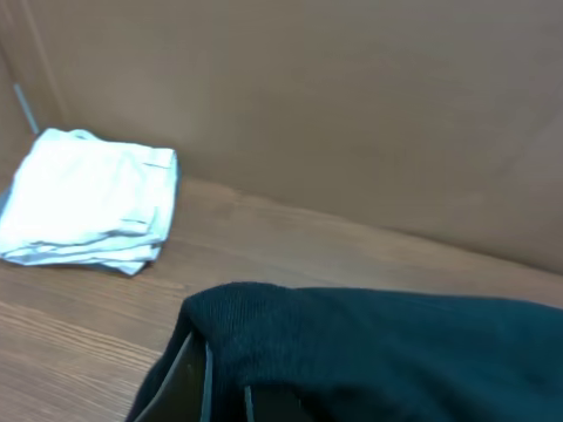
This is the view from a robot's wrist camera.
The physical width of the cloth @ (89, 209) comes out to 27.8 centimetres.
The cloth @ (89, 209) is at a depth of 65.4 centimetres.
